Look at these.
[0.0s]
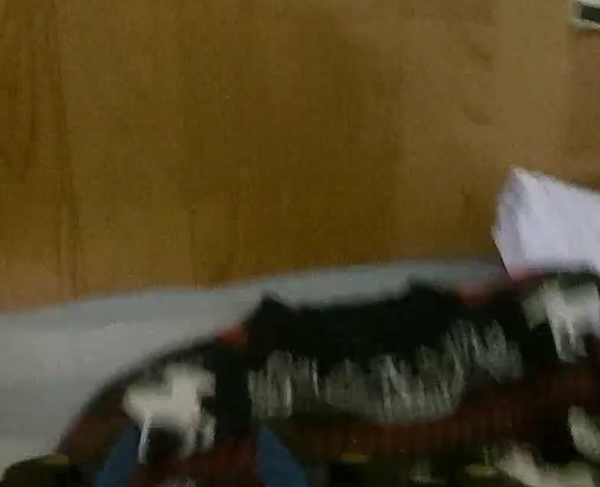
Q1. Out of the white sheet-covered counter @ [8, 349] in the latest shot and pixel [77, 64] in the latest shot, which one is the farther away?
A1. pixel [77, 64] in the latest shot

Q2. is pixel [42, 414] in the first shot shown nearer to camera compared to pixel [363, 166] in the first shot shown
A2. yes

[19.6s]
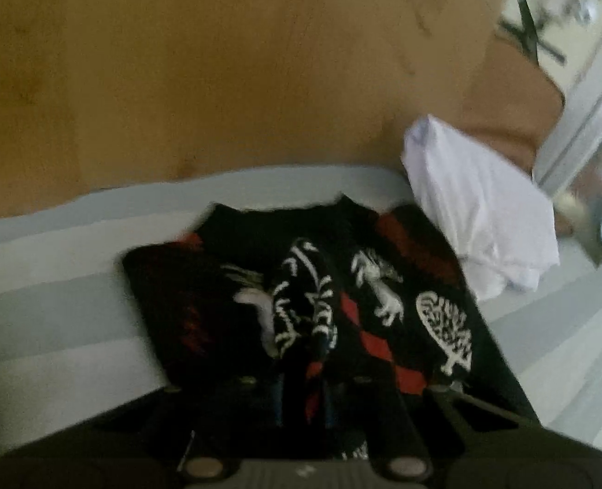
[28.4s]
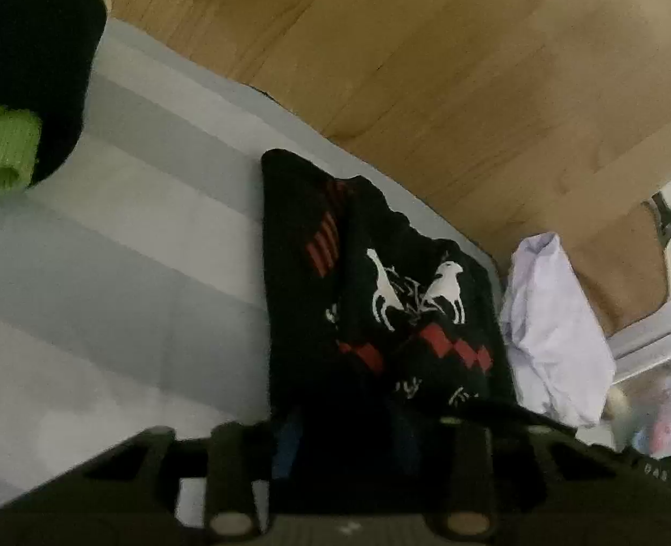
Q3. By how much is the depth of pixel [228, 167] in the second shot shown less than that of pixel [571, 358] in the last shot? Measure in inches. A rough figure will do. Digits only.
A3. 2

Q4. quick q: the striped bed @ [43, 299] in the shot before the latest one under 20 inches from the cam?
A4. yes

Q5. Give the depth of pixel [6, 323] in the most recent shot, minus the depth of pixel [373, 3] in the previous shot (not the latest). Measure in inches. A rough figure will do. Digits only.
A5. -5

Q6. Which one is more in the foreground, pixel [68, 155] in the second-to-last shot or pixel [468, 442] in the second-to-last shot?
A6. pixel [468, 442] in the second-to-last shot

